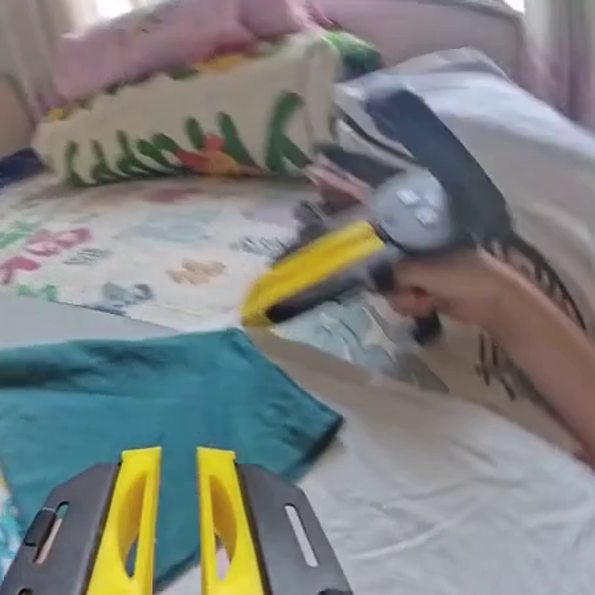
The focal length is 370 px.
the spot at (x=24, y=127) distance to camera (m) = 2.116
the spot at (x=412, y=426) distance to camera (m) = 0.342
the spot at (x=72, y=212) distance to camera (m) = 0.995
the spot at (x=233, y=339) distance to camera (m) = 0.413
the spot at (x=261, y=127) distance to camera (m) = 0.969
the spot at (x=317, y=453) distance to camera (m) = 0.299
